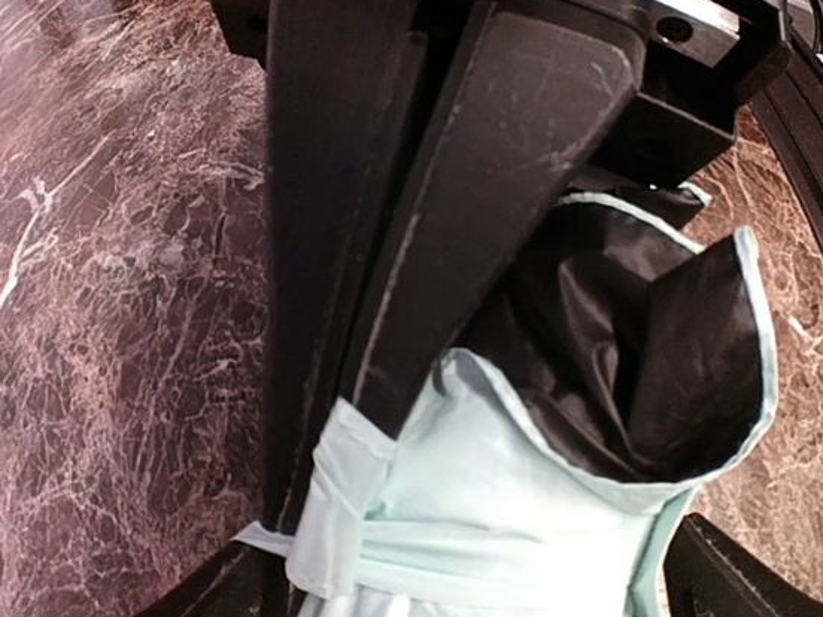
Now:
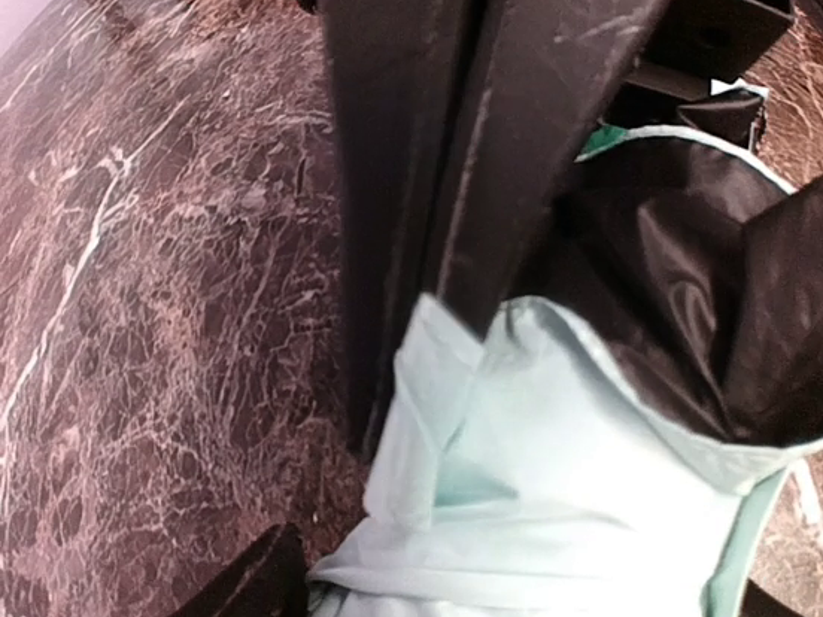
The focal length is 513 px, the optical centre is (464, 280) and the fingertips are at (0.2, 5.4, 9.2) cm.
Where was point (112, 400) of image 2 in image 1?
[30, 455]
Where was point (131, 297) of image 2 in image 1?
[49, 347]
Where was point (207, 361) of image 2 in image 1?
[124, 424]
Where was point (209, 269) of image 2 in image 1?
[126, 326]
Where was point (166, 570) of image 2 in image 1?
out of view
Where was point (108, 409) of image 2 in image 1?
[26, 463]
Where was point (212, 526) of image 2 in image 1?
[133, 591]
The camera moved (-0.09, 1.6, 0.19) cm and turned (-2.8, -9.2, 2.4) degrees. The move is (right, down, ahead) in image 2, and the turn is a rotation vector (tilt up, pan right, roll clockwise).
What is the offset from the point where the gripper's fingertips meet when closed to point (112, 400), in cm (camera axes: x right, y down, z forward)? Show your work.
Match in image 1: (30, 455)
Lens distortion: too large to triangulate
Depth ≈ 14.0 cm
Right of the camera ≈ -11.8 cm
Down from the camera ≈ 4.0 cm
From the fingertips = (right, down, depth) - fingertips = (-11.8, 4.0, 14.0) - (0.2, 5.4, 9.2) = (-12.0, -1.4, 4.8) cm
Between the fingers? no
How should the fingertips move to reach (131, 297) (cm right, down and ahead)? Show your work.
Match in image 1: (49, 347)
Lens distortion: too large to triangulate
Depth ≈ 16.0 cm
Right of the camera ≈ -12.2 cm
Down from the camera ≈ 0.6 cm
From the fingertips = (right, down, depth) - fingertips = (-12.2, 0.6, 16.0) - (0.2, 5.4, 9.2) = (-12.4, -4.8, 6.8) cm
Between the fingers? no
